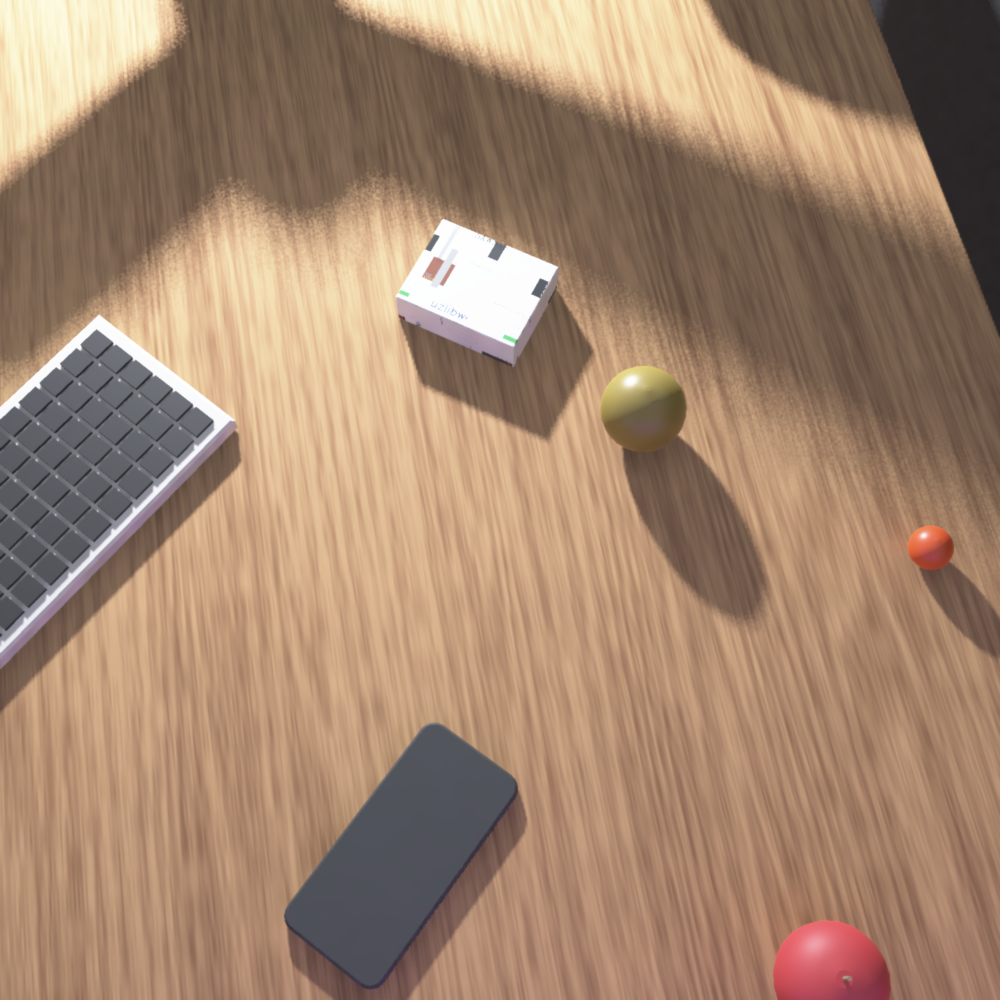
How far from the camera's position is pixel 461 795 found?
2.465 feet

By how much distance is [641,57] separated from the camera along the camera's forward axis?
38.42 inches

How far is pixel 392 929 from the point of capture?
2.369 feet

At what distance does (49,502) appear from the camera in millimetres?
814

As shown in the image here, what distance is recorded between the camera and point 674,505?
2.729 ft

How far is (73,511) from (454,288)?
293 mm

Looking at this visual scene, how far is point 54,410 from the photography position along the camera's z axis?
84.0 cm

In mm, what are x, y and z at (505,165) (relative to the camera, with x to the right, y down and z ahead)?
(4, -250, 937)

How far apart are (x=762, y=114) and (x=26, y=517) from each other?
608mm

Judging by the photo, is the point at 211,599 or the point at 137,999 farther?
the point at 211,599

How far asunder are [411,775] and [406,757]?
11 millimetres

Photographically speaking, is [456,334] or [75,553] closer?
[75,553]

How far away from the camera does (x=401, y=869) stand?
0.73 m

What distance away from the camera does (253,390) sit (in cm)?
86.5

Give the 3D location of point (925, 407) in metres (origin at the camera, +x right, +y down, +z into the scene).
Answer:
(0.292, -0.063, 0.860)

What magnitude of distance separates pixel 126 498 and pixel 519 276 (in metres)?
0.30
